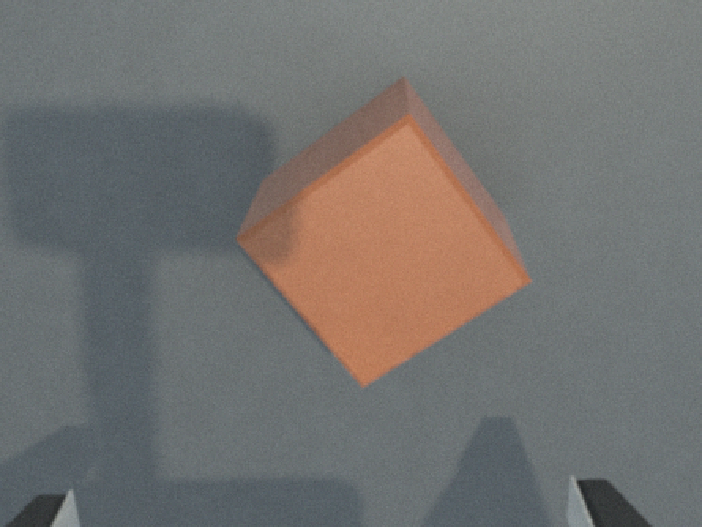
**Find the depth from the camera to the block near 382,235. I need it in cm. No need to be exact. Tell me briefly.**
It's 16 cm away.

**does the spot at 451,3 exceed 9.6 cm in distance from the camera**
yep

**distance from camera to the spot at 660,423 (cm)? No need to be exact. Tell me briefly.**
Looks like 22 cm.

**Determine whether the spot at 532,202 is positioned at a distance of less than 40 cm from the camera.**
yep

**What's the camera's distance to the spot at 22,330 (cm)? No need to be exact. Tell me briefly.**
About 22 cm from the camera.

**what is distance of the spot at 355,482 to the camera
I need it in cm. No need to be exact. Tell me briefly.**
The camera is 23 cm from the spot at 355,482.

